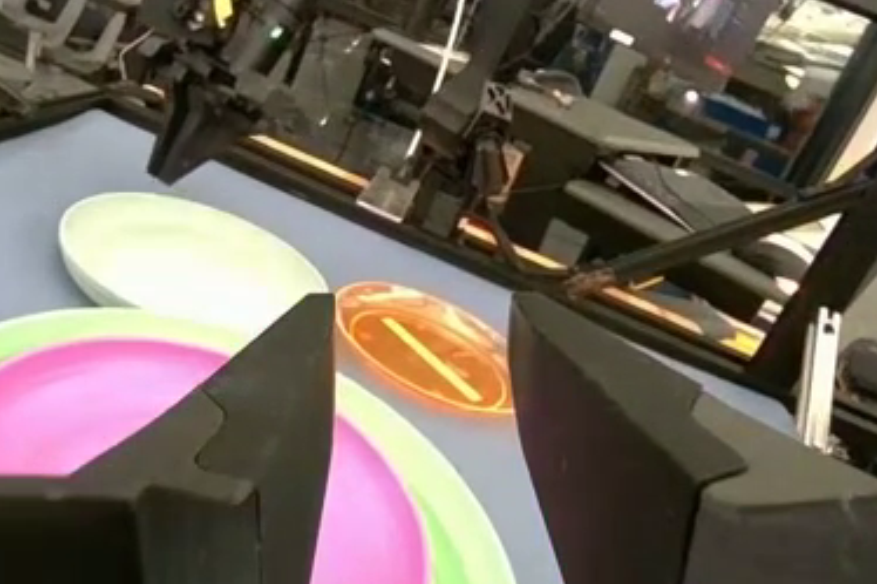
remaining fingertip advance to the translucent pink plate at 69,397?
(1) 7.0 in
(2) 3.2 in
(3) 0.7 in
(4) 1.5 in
1

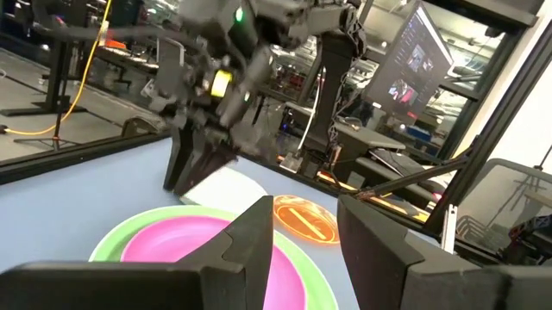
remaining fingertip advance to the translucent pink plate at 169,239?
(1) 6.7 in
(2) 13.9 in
1

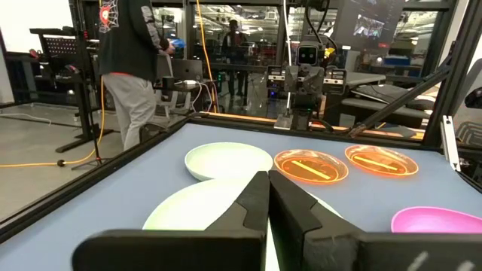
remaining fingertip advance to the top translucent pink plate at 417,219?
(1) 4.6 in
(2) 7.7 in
2

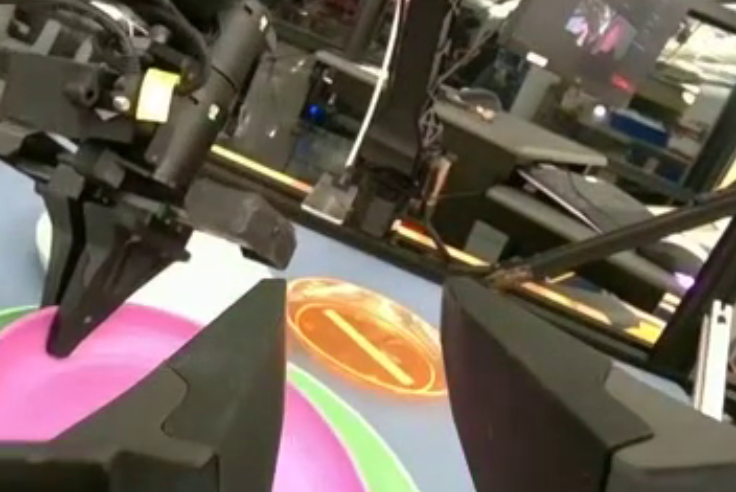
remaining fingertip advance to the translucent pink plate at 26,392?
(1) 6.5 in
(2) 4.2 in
1

